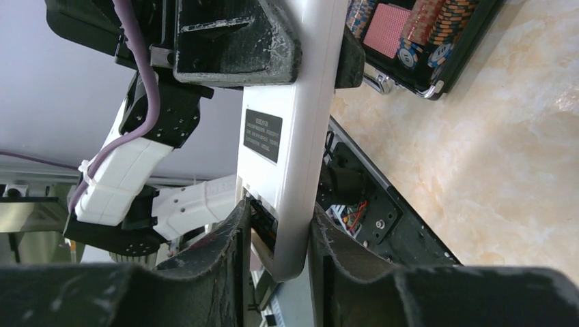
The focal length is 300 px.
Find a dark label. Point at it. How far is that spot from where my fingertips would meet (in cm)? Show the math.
Where the fingertips would meet: at (281, 206), depth ≈ 14.9 cm
Dark label: at (262, 135), depth ≈ 12.1 cm
Forward = object depth - fingertip depth = 12.1 - 14.9 = -2.8 cm
Right of the fingertips ≈ -0.7 cm
Down from the fingertips ≈ -3.3 cm
Distance = √(forward² + right² + down²) = √((-2.8)² + (-0.7)² + (-3.3)²) = 4.4 cm
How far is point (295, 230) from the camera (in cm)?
11.2
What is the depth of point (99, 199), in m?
0.344
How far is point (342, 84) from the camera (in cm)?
10.4
